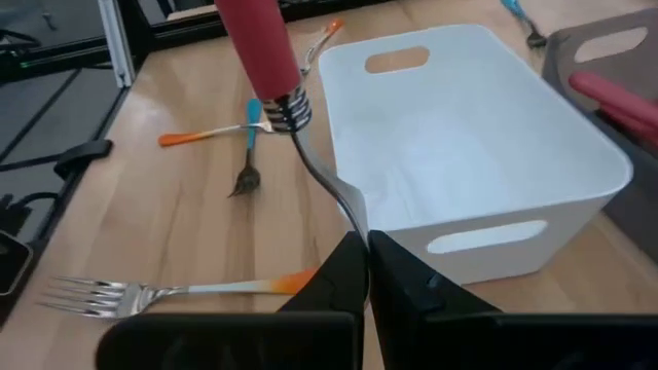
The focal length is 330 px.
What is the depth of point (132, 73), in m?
0.48
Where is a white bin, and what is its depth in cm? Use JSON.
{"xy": [485, 170], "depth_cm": 26.4}
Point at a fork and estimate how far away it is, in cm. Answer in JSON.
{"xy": [101, 299], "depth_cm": 23.4}
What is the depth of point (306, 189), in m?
0.28
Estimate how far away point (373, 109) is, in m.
0.32
